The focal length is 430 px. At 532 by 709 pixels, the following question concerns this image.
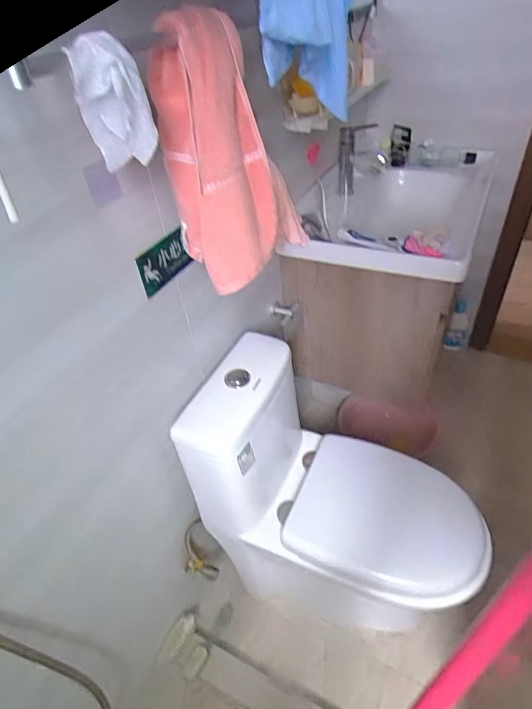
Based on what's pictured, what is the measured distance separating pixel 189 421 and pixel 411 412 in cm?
106.2

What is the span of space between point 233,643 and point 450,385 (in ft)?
4.071

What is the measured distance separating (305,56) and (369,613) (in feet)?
4.232

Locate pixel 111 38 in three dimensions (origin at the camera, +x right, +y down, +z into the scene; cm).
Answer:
(-14.7, -29.9, 40.7)

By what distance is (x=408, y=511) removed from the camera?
97.3cm

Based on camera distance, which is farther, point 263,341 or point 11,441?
point 263,341

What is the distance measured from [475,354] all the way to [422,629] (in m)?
1.188

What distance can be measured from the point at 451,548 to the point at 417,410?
80.0cm

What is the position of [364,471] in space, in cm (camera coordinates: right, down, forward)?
(24.0, 28.5, 104.4)

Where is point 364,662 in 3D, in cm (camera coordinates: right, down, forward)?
(25.4, 79.8, 111.3)

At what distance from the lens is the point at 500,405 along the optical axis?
5.570 ft

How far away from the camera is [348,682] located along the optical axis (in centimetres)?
107.9

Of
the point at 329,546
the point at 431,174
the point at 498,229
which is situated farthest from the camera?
the point at 498,229

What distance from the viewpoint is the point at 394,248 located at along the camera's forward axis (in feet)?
3.405

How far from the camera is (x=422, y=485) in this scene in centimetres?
100.8

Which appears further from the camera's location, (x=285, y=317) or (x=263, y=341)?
(x=285, y=317)

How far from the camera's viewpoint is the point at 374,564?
0.899 m

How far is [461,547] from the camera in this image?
2.931 ft

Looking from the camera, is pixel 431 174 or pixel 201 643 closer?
pixel 201 643

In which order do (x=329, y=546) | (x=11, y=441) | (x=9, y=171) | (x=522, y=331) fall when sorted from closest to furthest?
(x=9, y=171) < (x=11, y=441) < (x=329, y=546) < (x=522, y=331)

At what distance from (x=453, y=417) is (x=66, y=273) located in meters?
1.479

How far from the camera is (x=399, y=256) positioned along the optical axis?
1.003 meters

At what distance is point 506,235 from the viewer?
1.665 m
